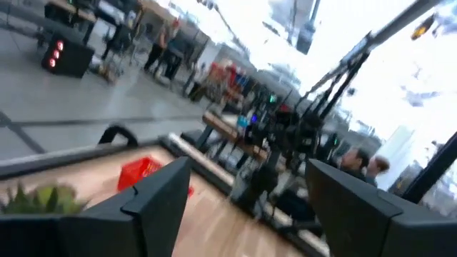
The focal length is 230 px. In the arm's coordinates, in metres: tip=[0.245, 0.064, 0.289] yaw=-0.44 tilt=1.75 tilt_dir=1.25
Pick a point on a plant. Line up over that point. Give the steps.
Plant: at (51, 199)
Going straight down, the gripper lands: below the image
Offset right in the image ≈ -0.135 m
Offset up in the image ≈ 0.140 m
Image right, in the arm's axes = (cos(yaw), sin(yaw)) = (cos(-0.44), sin(-0.44)) = (0.905, -0.426)
Image up, in the arm's axes = (-sin(yaw), cos(yaw)) = (0.426, 0.905)
Move = offset right × image right + offset up × image up = -0.135 × (0.905, -0.426) + 0.140 × (0.426, 0.905) = (-0.063, 0.184) m
Goal = tip + move = (0.245, 0.064) + (-0.063, 0.184) = (0.182, 0.248) m
Length of the move = √((-0.063)² + 0.184²) = 0.194 m
Lined up to begin with (within 0.02 m)? 0.194 ≥ 0.02, so no
